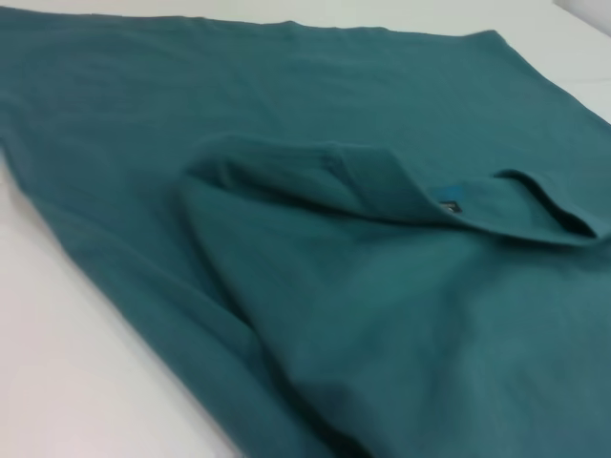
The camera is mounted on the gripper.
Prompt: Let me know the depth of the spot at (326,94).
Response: 45.7 cm

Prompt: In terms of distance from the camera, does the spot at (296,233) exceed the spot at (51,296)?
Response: yep

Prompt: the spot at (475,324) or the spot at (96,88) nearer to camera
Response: the spot at (475,324)

